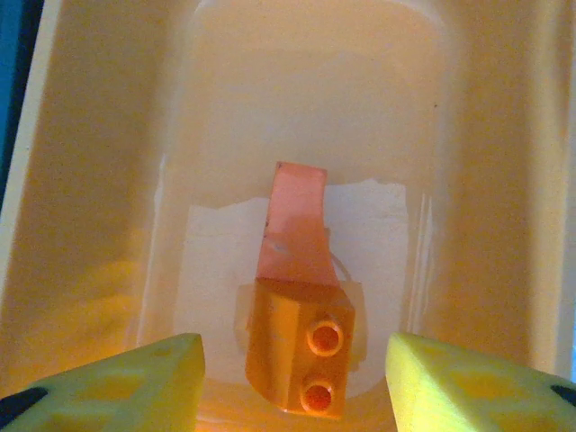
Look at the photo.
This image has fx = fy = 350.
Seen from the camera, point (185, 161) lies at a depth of 6.6 in.
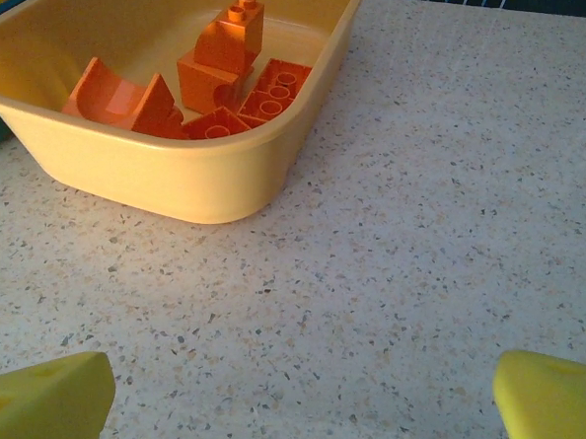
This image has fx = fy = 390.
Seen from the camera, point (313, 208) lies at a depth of 8.4 in.
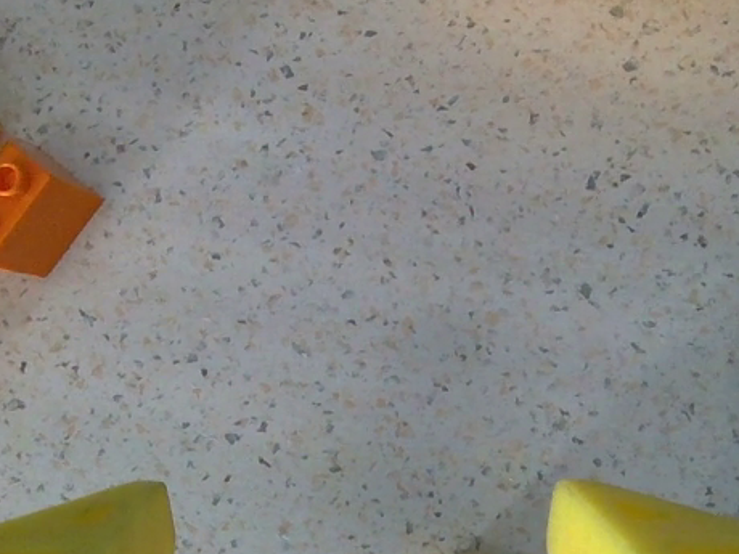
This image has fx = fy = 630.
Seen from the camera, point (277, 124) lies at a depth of 7.7 in.
